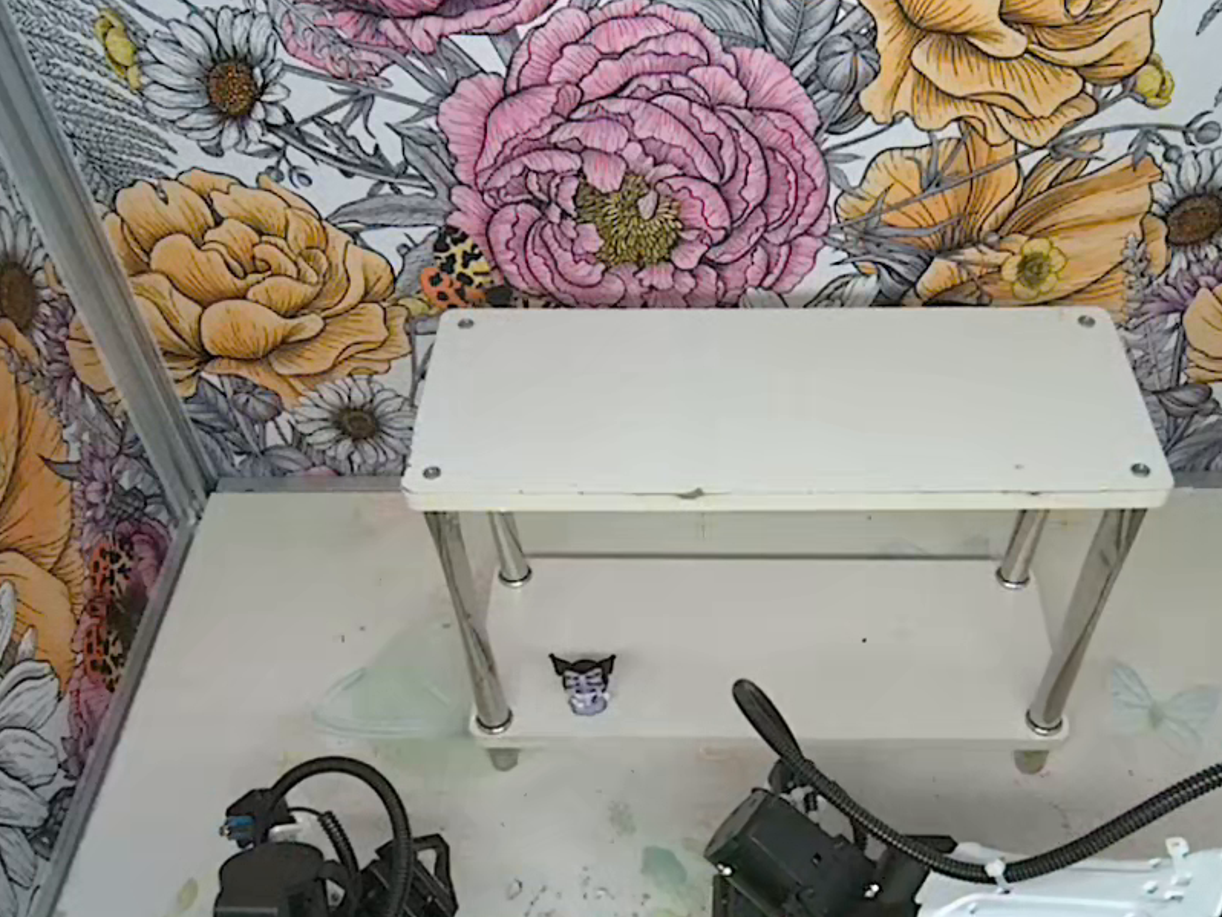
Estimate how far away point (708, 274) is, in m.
1.074
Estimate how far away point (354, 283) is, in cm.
107.7
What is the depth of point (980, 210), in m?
1.035
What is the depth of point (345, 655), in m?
1.088
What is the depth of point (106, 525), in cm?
109.1
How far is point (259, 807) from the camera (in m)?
0.736
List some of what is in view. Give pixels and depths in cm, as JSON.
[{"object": "purple black-eared figure toy", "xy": [587, 683], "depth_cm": 92.7}, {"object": "white two-tier shelf", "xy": [663, 528], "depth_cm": 117.7}]
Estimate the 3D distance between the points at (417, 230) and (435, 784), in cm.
49.0
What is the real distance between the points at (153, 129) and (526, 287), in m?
0.328
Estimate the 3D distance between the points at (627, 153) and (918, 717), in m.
0.535
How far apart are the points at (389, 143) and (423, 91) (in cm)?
5.4
